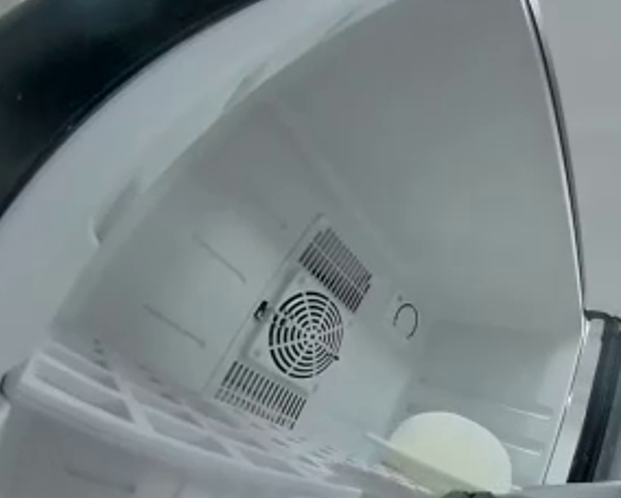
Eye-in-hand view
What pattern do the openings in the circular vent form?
The openings form concentric rings divided by radial spokes.

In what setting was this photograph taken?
Inside a white, refrigerator-like compartment.

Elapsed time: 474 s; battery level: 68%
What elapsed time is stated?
474 s

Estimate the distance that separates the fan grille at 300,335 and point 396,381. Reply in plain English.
The distance separating the fan grille at 300,335 and point 396,381 is roughly 16.6 cm.

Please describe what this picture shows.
The picture shows a tilted view into a white, mostly empty compartment resembling a small refrigerator, with a vented panel on an inner wall, a white rack and a pale rounded object near the bottom.

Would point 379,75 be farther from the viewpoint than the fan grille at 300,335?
Nope

